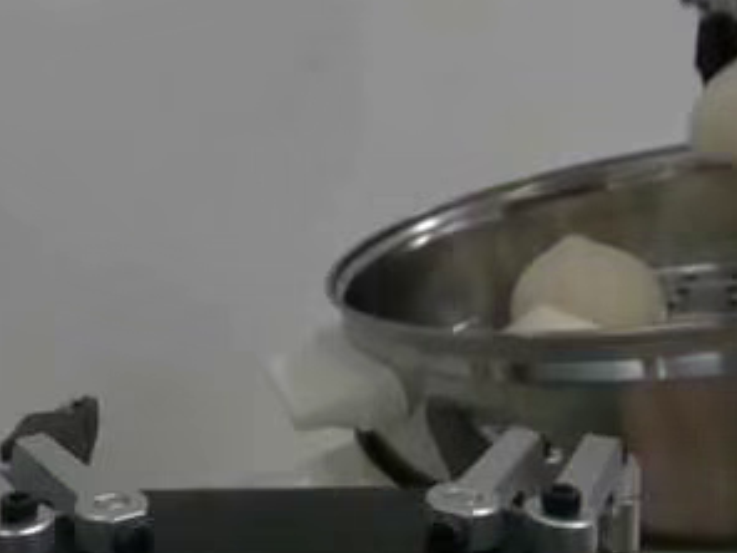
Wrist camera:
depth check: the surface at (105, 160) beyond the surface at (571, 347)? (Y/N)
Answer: Y
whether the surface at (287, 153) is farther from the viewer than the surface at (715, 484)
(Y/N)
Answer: Y
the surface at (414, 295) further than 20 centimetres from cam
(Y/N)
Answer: Y
